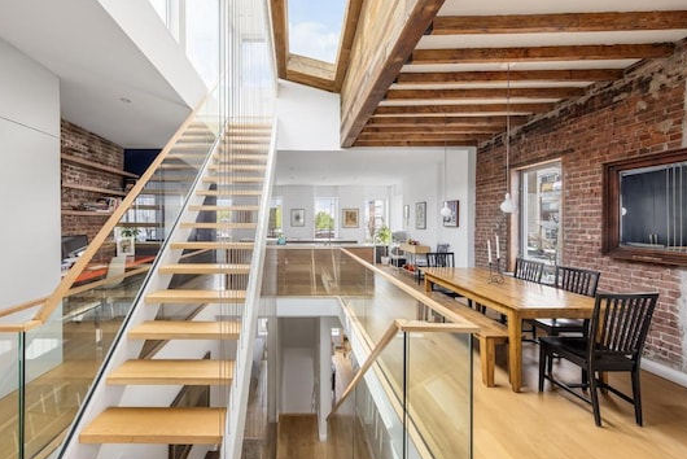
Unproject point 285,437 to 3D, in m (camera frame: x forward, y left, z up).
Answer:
(6.91, 1.09, -3.85)

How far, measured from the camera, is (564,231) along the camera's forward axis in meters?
4.54

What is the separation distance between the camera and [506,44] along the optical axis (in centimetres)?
312

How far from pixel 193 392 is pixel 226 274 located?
110 inches

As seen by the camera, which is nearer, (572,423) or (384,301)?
(572,423)

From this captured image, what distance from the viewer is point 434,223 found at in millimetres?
8857

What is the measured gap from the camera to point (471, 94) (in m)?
4.18

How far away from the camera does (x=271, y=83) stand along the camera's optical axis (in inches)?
223

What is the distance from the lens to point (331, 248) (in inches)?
237

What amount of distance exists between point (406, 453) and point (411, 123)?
13.7 feet

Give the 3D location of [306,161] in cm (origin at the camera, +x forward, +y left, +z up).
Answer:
(797, 80, 143)

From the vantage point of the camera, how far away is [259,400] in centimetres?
594

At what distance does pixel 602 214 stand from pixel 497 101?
1631 millimetres

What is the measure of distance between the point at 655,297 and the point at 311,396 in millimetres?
6918

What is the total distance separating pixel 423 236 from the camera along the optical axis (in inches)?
383

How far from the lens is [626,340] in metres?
2.56

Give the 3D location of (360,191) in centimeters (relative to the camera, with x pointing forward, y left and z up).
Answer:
(1408, -60, 141)

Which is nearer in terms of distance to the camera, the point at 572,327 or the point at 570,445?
the point at 570,445

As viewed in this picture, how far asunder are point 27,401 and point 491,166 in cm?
627

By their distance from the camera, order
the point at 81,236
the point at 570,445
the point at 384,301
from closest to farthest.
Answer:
1. the point at 570,445
2. the point at 384,301
3. the point at 81,236

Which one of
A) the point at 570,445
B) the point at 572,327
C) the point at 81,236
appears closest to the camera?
the point at 570,445

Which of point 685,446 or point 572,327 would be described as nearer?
point 685,446

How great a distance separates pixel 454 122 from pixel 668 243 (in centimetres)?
283
